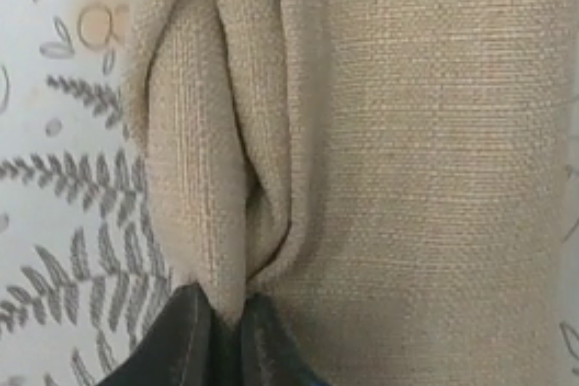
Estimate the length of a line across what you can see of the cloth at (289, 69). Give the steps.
Actual span ≈ 6.9 cm
Edges: (130, 69), (571, 69)
Span in the image = 571 − 130 = 441 px
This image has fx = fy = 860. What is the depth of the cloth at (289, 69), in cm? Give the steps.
Distance = focal length × actual span / span in the image = 860 × 6.9 / 441 = 13.5 cm
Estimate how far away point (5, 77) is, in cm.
18.5
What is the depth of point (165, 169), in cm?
13.2
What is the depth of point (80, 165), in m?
0.184
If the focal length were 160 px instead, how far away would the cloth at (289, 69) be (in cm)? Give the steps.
Distance = focal length × actual span / span in the image = 160 × 6.9 / 441 = 2.5 cm
